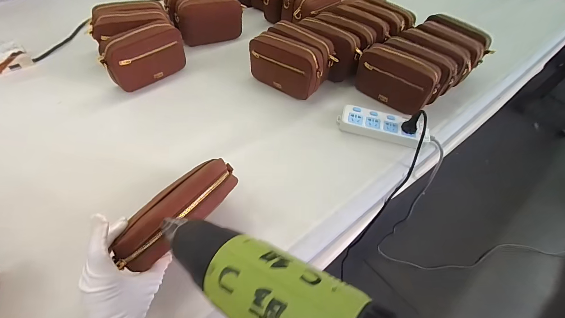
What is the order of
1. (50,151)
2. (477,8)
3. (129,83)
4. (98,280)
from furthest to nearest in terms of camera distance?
(477,8)
(129,83)
(50,151)
(98,280)

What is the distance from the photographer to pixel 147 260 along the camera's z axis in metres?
0.361

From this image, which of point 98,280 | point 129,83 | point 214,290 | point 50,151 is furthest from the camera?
point 129,83

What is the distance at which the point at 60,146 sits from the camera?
604mm

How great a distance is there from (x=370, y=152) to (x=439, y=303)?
93.7 cm

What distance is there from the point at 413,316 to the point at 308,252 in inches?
36.95

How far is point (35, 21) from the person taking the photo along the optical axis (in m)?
0.846

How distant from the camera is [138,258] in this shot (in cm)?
35.8

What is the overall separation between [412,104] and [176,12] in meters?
0.675

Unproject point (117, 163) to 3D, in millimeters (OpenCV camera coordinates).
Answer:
(-379, 10, 630)

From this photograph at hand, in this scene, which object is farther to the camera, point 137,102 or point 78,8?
point 78,8

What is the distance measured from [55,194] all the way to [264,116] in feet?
1.547

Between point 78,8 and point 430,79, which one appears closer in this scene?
point 430,79

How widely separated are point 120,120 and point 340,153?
539mm

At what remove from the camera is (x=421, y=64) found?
0.596 metres

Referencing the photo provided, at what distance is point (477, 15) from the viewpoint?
3.523ft

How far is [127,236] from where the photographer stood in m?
0.356

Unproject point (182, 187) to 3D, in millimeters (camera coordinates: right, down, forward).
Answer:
(-146, 42, 400)

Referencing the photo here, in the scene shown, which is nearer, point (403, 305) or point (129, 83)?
point (129, 83)

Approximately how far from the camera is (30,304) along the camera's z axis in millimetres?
401

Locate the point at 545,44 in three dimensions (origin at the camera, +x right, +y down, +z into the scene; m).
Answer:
(0.841, -0.366, 0.875)

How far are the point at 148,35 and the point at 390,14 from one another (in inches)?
24.79

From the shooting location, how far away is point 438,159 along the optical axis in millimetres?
653
